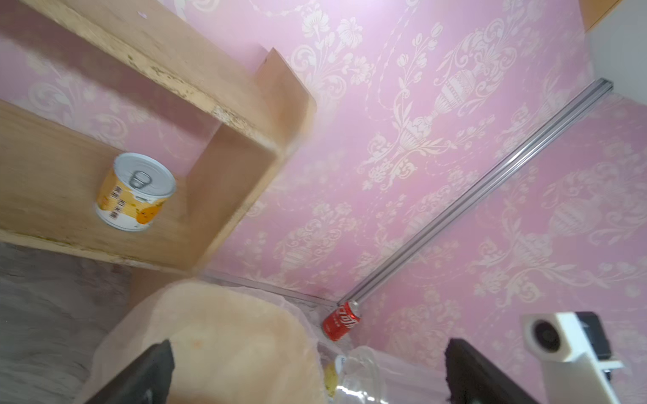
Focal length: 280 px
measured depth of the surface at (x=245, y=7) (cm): 41.4
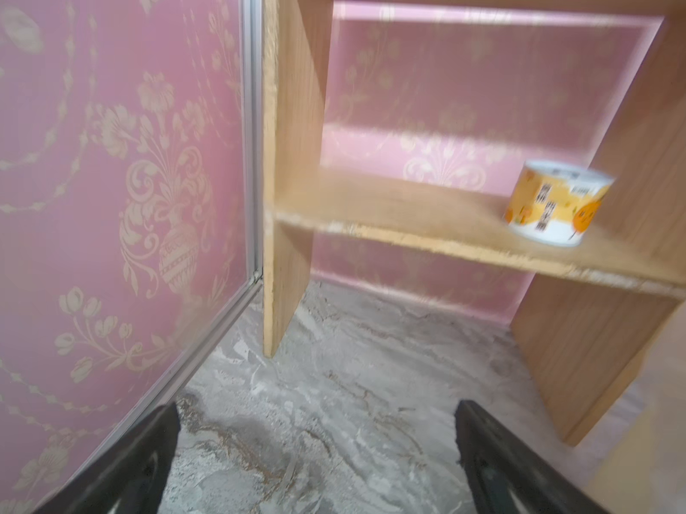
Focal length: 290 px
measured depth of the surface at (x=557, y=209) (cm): 29.7
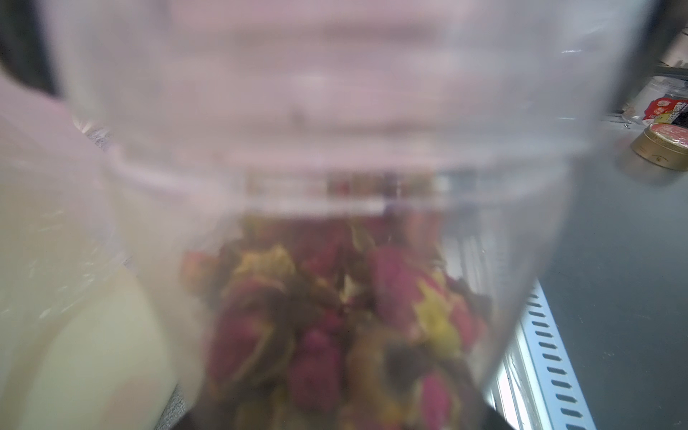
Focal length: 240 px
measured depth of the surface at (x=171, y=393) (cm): 22.8
